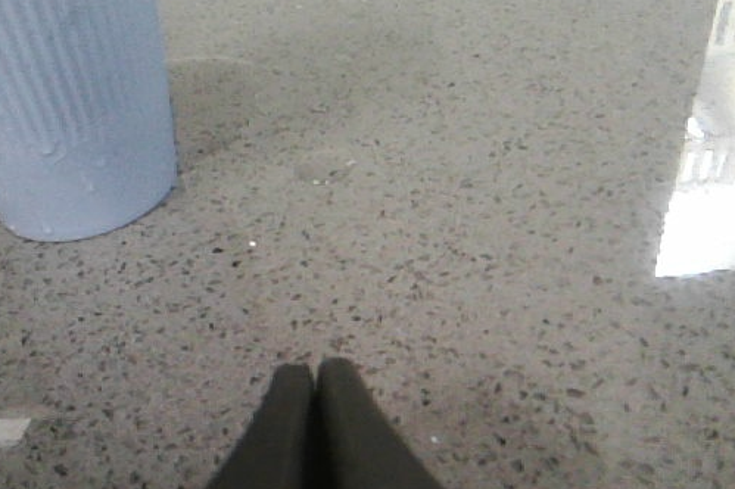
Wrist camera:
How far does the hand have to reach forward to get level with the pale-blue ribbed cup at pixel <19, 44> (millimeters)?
72 millimeters in the pointing direction.
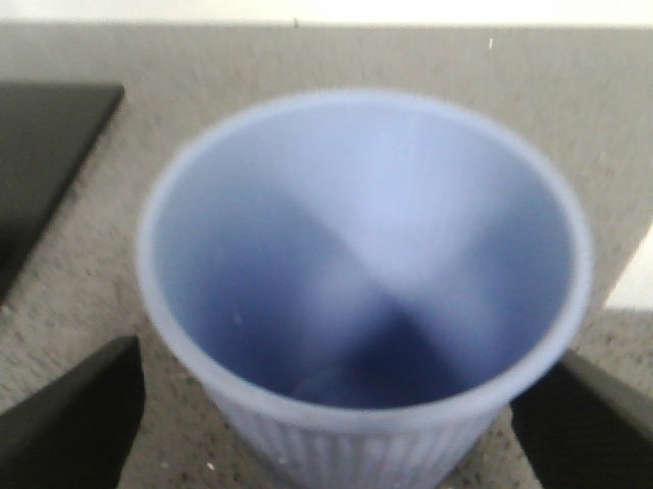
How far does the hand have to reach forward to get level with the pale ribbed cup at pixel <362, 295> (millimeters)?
41 millimeters in the pointing direction.
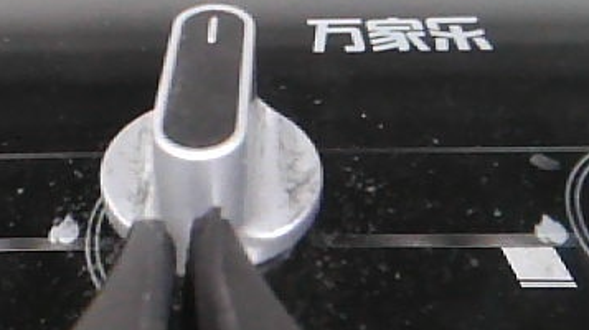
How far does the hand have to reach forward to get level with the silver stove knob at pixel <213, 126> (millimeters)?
21 millimeters in the pointing direction.
